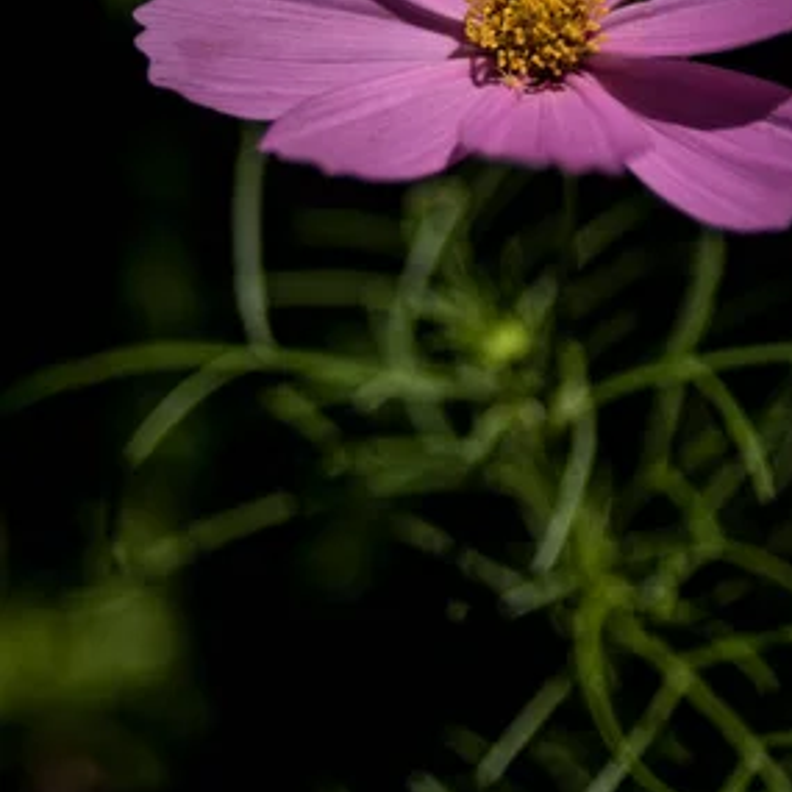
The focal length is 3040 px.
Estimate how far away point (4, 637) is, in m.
0.421
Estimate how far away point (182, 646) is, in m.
0.417
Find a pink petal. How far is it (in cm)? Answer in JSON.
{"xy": [270, 34], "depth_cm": 28.3}
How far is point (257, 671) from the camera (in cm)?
40.2
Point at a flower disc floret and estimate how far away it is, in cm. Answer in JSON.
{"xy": [534, 15], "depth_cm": 29.8}
